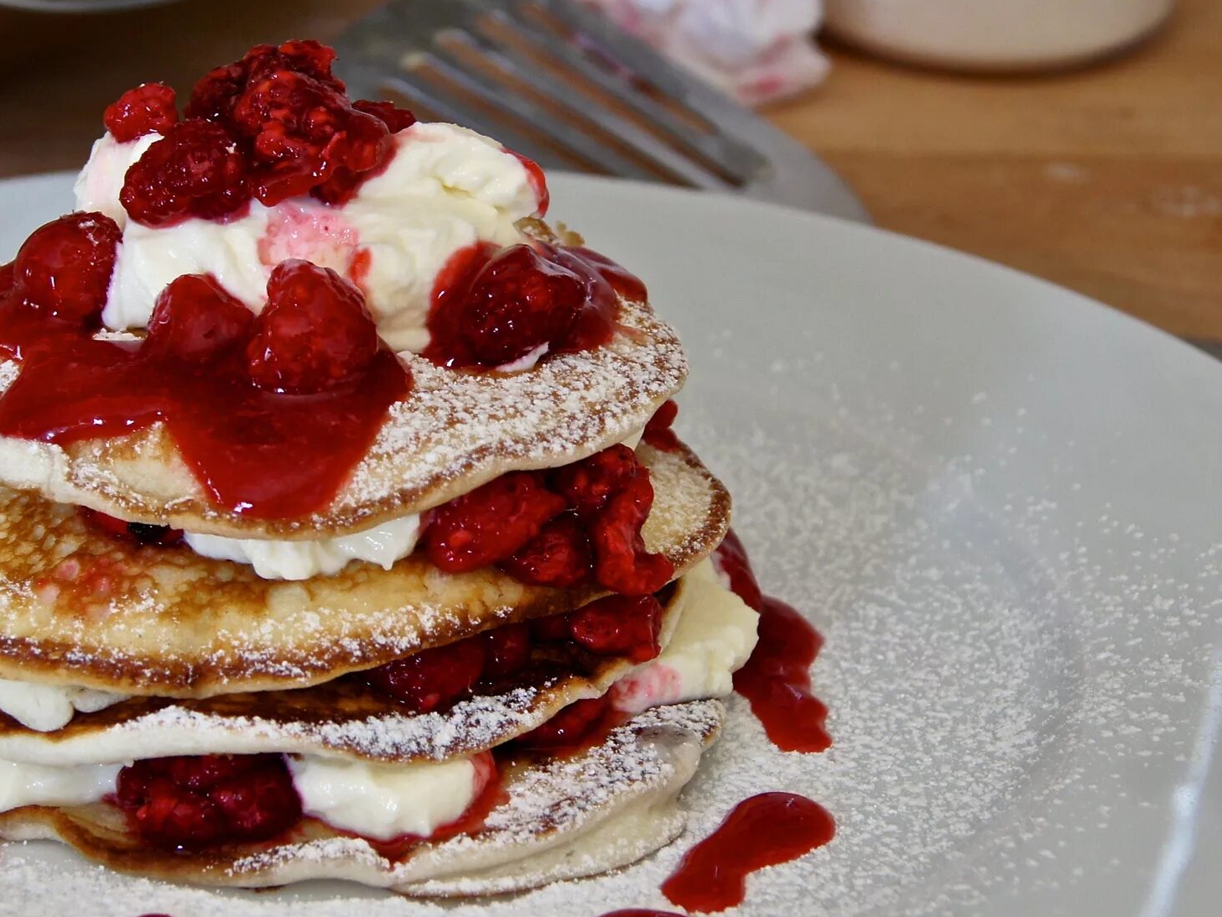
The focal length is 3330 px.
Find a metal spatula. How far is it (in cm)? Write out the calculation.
Position in the image: (574, 91)
Opposite edges: (357, 21), (865, 212)
Span in the image = √((865 - 357)² + (212 - 21)²) = 543 px
Actual span ≈ 9.9 cm
Distance = focal length × actual span / span in the image = 3330 × 9.9 / 543 = 60.7 cm
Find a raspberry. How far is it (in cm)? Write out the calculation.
Position in the image: (209, 799)
Opposite edges: (113, 801), (299, 799)
Span in the image = √((299 - 113)² + (801 - 799)²) = 186 px
Actual span ≈ 2.4 cm
Distance = focal length × actual span / span in the image = 3330 × 2.4 / 186 = 43.0 cm
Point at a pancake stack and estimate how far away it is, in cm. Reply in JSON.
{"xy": [304, 519], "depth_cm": 41.4}
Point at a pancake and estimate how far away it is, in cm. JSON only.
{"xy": [470, 862], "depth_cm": 42.7}
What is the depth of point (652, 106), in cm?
61.3
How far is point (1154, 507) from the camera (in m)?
0.481
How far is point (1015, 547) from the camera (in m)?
0.487
